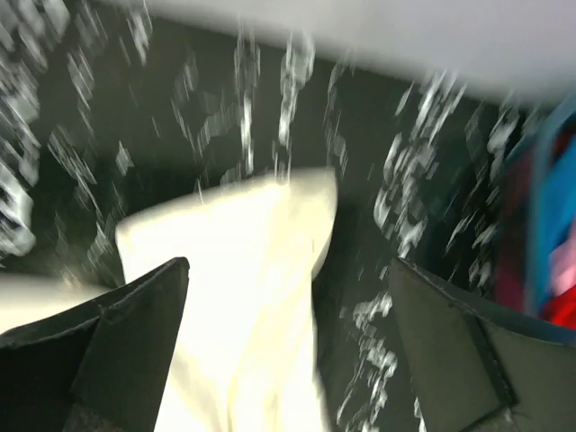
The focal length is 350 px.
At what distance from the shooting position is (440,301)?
0.099 metres

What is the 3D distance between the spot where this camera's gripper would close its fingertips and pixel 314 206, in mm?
147

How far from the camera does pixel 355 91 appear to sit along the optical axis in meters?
0.319

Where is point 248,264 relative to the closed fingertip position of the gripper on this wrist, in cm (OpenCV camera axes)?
(-3.4, 1.7, 14.4)

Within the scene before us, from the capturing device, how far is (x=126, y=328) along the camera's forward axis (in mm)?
93

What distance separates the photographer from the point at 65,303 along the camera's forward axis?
0.876 ft

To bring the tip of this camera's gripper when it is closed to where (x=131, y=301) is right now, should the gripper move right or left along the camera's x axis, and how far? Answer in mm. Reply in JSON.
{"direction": "left", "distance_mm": 43}

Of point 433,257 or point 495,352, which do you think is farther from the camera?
point 433,257

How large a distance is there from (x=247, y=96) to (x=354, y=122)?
0.098 meters

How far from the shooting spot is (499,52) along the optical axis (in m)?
0.292

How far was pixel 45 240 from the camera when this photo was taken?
10.46 inches

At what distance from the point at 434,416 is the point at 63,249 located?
27.5cm

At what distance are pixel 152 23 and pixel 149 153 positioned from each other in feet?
0.347

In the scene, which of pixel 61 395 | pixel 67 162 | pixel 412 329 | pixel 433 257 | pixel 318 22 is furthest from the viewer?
pixel 433 257

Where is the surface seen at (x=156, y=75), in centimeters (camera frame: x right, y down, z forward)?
(-11.0, -11.7, 28.4)

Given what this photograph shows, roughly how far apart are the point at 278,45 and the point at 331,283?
0.213 metres

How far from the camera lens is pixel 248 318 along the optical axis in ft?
0.965

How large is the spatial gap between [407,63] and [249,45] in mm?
148

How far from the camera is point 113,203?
0.276 metres

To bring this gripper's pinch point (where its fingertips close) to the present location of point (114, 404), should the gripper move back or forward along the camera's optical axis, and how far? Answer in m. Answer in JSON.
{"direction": "back", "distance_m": 0.062}

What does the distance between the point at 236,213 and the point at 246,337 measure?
0.336 ft

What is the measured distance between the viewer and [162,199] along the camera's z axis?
0.284 m

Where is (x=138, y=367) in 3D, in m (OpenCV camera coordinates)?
(-0.044, 0.042, 0.100)

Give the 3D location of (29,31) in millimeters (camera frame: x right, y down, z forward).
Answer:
(-199, -143, 265)

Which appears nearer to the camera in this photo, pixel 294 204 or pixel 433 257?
pixel 294 204

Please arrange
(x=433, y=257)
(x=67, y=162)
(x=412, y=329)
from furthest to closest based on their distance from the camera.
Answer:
(x=433, y=257) → (x=67, y=162) → (x=412, y=329)

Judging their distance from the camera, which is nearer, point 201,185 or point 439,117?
point 201,185
